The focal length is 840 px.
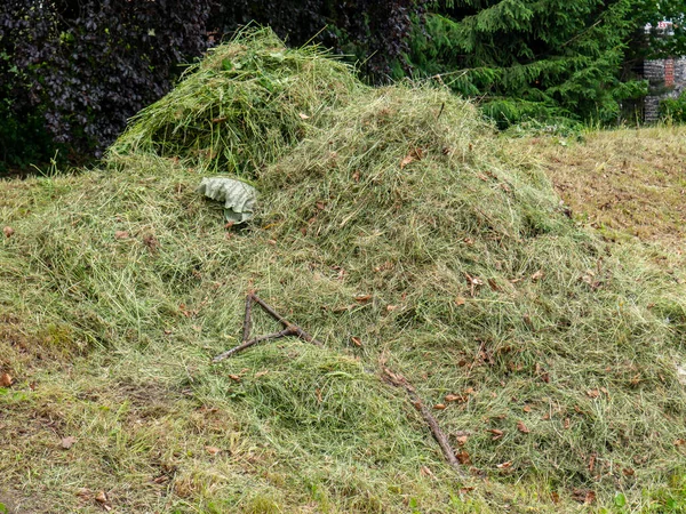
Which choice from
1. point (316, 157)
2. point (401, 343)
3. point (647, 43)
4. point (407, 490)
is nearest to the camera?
point (407, 490)

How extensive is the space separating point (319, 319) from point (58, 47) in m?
3.62

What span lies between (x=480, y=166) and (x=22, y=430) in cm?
319

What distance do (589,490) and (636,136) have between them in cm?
584

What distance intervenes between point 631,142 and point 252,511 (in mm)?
6480

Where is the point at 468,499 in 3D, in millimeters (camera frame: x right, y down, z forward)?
(559, 1086, 3764)

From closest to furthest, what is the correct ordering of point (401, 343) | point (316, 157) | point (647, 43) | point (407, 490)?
point (407, 490) < point (401, 343) < point (316, 157) < point (647, 43)

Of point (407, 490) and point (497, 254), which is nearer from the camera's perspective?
point (407, 490)

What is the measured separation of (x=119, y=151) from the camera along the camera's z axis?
234 inches

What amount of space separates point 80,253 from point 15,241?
0.59m

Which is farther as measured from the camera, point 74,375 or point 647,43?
point 647,43

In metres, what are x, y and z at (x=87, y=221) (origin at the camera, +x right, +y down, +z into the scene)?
(-1.58, -0.22, 5.21)

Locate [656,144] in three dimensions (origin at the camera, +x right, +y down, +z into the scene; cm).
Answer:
(322, -116, 865)

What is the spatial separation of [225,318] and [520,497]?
1846 millimetres

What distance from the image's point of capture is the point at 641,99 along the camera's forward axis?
15539 mm

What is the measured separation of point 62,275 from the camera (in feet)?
16.1

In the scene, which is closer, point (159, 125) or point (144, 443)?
point (144, 443)

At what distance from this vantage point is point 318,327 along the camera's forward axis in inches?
183

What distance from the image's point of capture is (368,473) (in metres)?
3.79

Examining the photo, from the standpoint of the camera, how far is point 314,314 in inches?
184

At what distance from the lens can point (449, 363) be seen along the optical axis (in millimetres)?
4492

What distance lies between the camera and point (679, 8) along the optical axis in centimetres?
1482

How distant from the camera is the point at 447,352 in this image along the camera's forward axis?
4.53 meters
